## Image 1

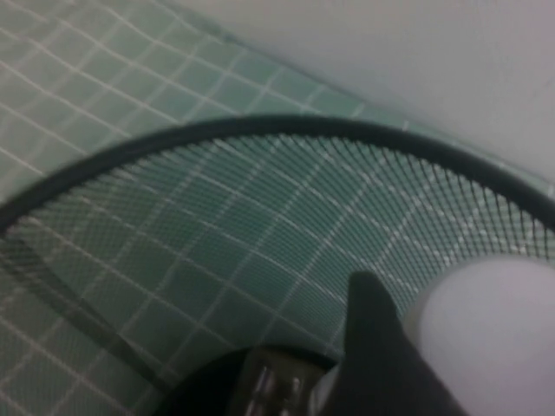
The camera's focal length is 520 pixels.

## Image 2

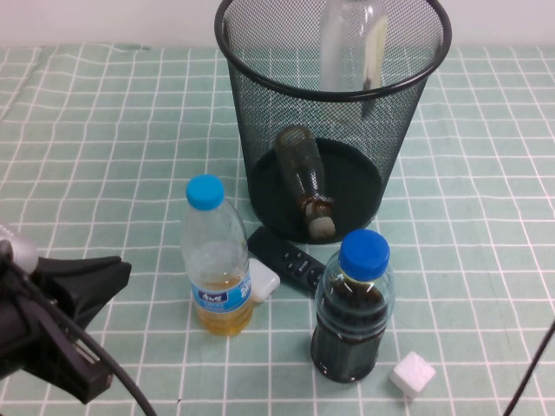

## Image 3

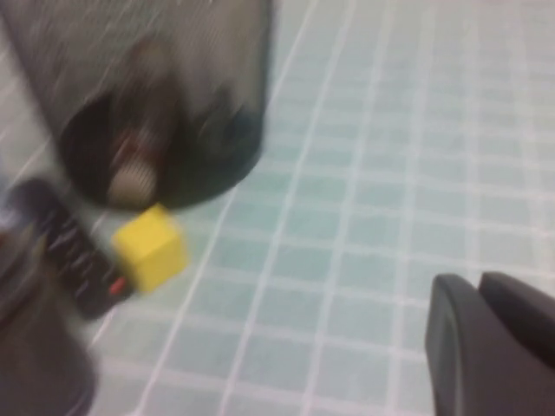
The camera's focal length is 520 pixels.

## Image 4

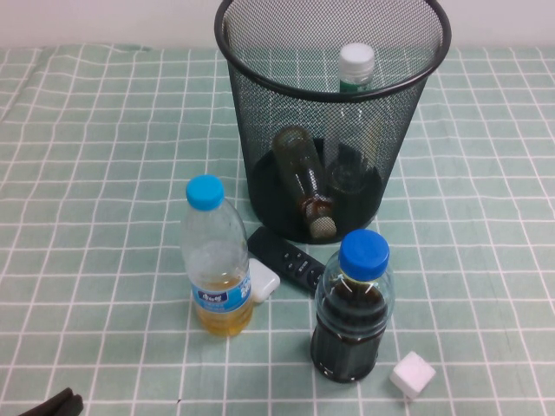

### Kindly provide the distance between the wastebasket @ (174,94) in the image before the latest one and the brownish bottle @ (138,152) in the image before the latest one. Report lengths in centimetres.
roughly 5.7 centimeters

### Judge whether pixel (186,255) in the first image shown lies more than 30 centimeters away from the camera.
yes

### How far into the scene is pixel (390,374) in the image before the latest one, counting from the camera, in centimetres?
roughly 33.2 centimeters

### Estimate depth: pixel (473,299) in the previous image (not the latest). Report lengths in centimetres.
roughly 10.2 centimeters

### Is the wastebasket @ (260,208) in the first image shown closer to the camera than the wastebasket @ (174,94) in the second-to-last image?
no

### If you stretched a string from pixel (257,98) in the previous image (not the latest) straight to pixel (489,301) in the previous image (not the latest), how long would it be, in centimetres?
roughly 34.4 centimeters

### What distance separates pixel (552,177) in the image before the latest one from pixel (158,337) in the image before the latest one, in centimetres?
roughly 34.9 centimeters

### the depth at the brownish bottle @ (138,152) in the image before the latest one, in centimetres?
roughly 38.5 centimeters

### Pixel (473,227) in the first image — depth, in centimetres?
roughly 49.6 centimeters

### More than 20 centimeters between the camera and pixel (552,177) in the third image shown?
yes

